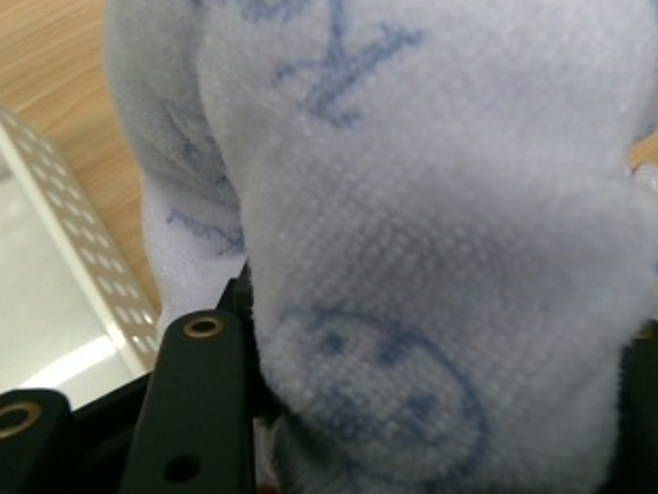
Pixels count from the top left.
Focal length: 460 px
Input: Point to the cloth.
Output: (x=443, y=233)
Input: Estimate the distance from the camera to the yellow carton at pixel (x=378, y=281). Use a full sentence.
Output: This image doesn't seem to have a yellow carton in it.
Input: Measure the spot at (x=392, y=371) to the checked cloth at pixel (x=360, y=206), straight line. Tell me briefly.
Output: There isn't a checked cloth in this view.
